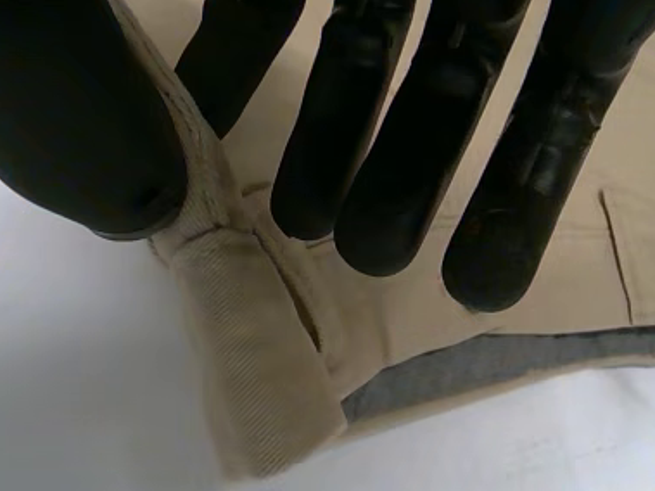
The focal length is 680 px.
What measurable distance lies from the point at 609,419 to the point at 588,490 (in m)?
0.03

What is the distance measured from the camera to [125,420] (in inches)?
6.76

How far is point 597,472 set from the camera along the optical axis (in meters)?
0.25

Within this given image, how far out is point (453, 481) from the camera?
21.7 centimetres

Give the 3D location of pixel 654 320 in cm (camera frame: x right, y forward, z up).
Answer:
(13.5, 29.1, -3.2)

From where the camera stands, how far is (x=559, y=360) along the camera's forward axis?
0.857ft

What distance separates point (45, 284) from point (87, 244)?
0.02 metres

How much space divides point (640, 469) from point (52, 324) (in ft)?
0.73

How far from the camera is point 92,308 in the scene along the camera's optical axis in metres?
0.18

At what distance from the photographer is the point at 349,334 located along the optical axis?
0.699 ft

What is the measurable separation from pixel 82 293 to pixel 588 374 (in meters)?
0.19

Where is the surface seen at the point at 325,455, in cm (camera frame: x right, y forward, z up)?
(-0.1, 19.8, -6.2)

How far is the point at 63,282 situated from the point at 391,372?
0.345 feet

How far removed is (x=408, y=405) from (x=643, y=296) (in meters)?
0.13

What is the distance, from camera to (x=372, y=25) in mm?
134

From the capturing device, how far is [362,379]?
8.36 inches

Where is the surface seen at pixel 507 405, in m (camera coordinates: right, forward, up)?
(0.063, 0.240, -0.056)

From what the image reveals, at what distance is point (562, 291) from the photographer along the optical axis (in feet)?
0.90
